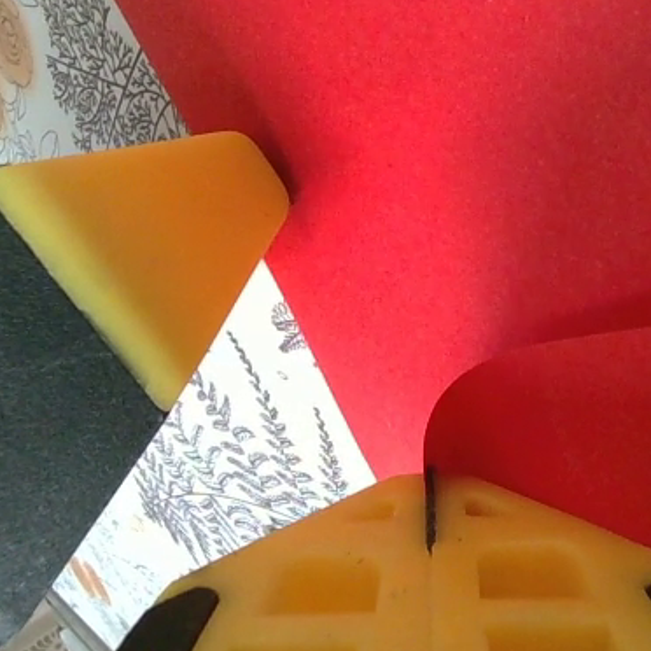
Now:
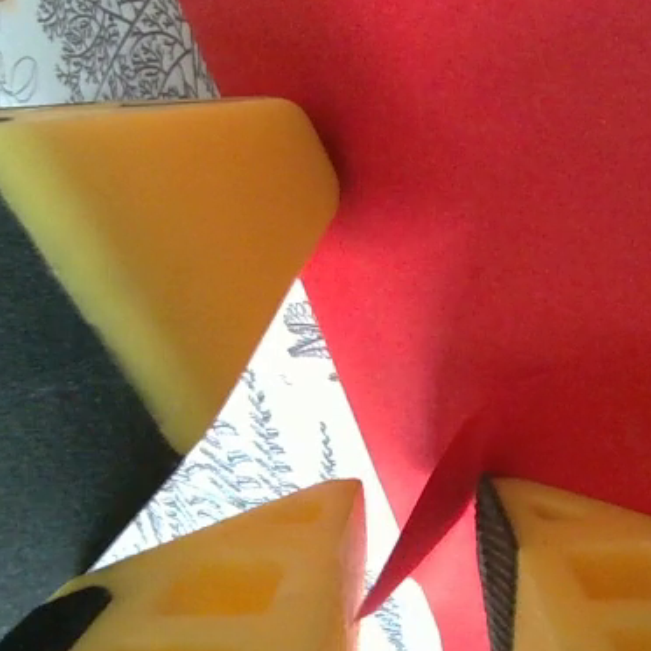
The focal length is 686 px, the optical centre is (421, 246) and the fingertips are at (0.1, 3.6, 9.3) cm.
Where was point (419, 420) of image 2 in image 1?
[392, 405]
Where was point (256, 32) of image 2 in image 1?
[209, 81]
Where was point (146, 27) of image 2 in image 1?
[135, 88]
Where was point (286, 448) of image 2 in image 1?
[291, 440]
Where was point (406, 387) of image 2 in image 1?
[376, 374]
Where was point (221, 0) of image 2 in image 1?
[186, 56]
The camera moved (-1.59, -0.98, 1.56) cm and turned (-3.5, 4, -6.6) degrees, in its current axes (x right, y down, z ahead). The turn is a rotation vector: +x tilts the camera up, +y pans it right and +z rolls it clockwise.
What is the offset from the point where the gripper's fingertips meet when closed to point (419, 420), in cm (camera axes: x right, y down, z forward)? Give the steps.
Same point in image 1: (392, 405)
Lens distortion: small
With the camera's turn undone = (392, 405) rotated by (3.5, -4, 6.6) degrees = (329, 355)
Disparity in x = 329 − 419 = -90 px
Pixels from centre = 329 − 421 = -92 px
Depth = (focal length × move right − pixels from centre × move ahead) / disparity = (686 × (-1.59) − (-92) × 1.56) / (-90) = (-1090.74 − (-143.52)) / (-90) = -947.22 / (-90) = 10.5 cm
Right of the camera = (x − centre x) × depth / focal length = (419 − 421) × 10.5 / 686 = 0.0 cm
Down from the camera = (y − centre y) × depth / focal length = (420 − 246) × 10.5 / 686 = 2.7 cm
From the fingertips = (right, down, depth) − fingertips = (0.0, 2.7, 10.5) − (0.1, 3.6, 9.3) = (-0.1, -0.9, 1.2) cm
Would closing now pinch that exact spot? maybe
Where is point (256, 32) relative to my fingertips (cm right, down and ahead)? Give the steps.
Same point in image 1: (209, 81)
Lens distortion: small
With the camera's turn undone = (209, 81) rotated by (3.5, -4, 6.6) degrees = (175, 4)
Disparity in x = 175 − 256 = -81 px
Pixels from centre = 175 − 421 = -246 px
Depth = (focal length × move right − pixels from centre × move ahead) / disparity = (686 × (-1.59) − (-246) × 1.56) / (-81) = (-1090.74 − (-383.76)) / (-81) = -706.98 / (-81) = 8.7 cm
Right of the camera = (x − centre x) × depth / focal length = (256 − 421) × 8.7 / 686 = -2.1 cm
Down from the camera = (y − centre y) × depth / focal length = (32 − 246) × 8.7 / 686 = -2.7 cm
From the fingertips = (right, down, depth) − fingertips = (-2.1, -2.7, 8.7) − (0.1, 3.6, 9.3) = (-2.2, -6.3, -0.6) cm
Would closing now pinch that exact spot? no
